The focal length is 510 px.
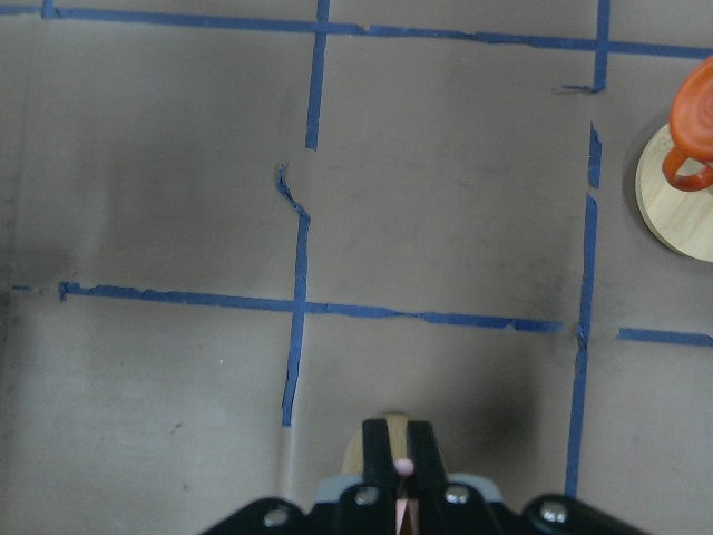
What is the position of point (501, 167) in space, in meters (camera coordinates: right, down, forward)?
(0.116, -0.081, 0.430)

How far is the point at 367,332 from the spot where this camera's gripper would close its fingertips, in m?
0.272

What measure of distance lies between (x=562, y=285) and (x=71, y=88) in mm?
451

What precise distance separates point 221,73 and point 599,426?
434 millimetres

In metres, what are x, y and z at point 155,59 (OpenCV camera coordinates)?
(-0.179, -0.176, 0.443)

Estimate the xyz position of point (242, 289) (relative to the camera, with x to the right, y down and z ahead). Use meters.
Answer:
(-0.102, 0.021, 0.436)

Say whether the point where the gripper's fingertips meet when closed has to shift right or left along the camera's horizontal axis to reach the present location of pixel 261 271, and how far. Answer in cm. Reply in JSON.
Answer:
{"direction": "left", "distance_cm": 9.7}

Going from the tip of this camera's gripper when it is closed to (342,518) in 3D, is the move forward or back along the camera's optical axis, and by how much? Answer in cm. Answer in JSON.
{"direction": "back", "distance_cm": 5.3}

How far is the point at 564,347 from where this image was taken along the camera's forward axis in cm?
42.5

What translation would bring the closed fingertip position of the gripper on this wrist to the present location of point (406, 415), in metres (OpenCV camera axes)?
(0.025, 0.066, 0.269)

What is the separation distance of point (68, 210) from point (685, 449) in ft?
1.824

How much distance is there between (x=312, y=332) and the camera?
1.421 ft

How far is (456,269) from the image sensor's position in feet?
1.410

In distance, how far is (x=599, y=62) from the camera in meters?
0.429

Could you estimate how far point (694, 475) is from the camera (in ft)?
1.376

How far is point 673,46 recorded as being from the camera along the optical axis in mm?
428

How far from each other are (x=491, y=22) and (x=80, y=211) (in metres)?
0.386

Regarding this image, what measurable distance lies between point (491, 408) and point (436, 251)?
138 millimetres

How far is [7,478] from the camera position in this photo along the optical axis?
0.440 m

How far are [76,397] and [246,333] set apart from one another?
6.18 inches

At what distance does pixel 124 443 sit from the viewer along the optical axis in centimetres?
43.7

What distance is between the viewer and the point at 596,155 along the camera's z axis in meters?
0.428
